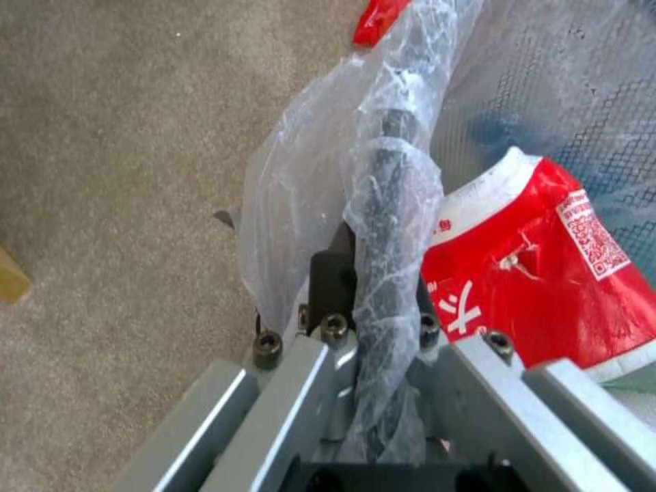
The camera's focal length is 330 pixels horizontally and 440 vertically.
Prompt: From the camera's point of view, which is nearer: pixel (477, 426) or pixel (81, 245)?
Response: pixel (477, 426)

Prompt: From the camera, how far is pixel (38, 447)?
Response: 32.7 centimetres

Prompt: Say which is more distant from the camera: pixel (612, 295) or pixel (79, 389).
Response: pixel (79, 389)

Prompt: Let me know the depth of pixel (44, 219).
Response: 38.4 centimetres

Prompt: Say how far pixel (477, 426) is from pixel (38, 447).
Response: 42.5 centimetres

Prompt: Between pixel (612, 295) and pixel (44, 219), how far is it?
Response: 51.9 centimetres

Prompt: distance from pixel (81, 245) to pixel (79, 389)?
Response: 12.2 centimetres

Prompt: Looking at this photo, what's the depth of pixel (35, 316)?
Response: 35.7 centimetres

